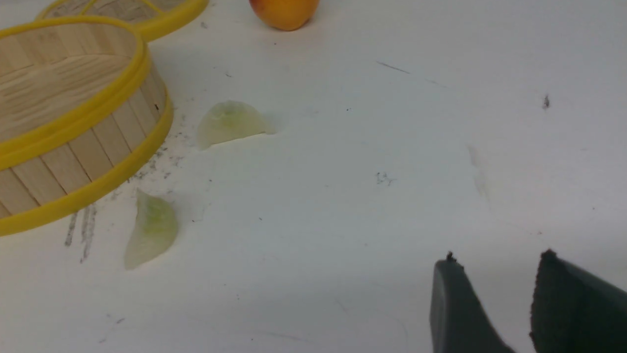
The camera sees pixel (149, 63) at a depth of 37.8 centimetres.
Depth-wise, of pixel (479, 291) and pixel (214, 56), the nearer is pixel (479, 291).
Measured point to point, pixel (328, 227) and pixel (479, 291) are 9.9 centimetres apart.
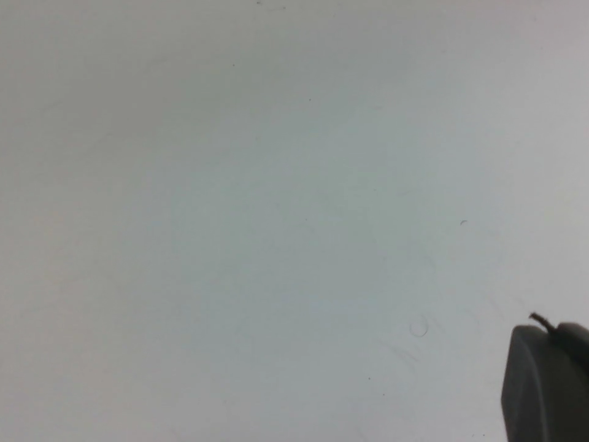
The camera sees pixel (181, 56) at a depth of 32.8 centimetres.
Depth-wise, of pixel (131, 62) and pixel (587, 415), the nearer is pixel (587, 415).
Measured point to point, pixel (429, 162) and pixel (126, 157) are 17.4 centimetres apart.
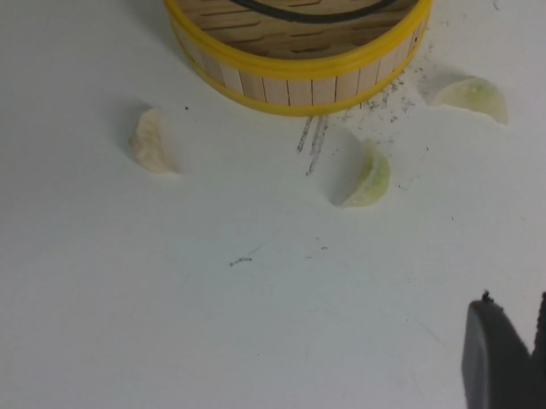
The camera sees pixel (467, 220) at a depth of 38.8 centimetres.
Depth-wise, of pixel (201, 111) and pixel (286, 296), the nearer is pixel (286, 296).
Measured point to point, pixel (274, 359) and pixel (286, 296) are 4.6 centimetres apart.
